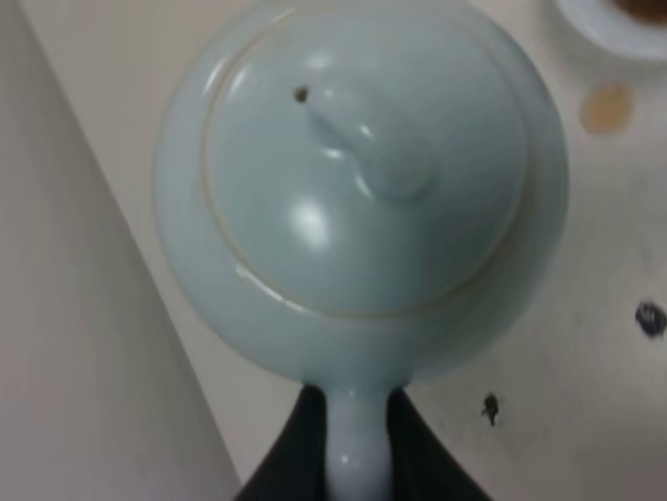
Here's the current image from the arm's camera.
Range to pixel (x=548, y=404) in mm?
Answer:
222
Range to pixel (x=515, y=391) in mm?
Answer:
231
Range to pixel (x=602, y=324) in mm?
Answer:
203
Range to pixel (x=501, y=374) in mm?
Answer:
234
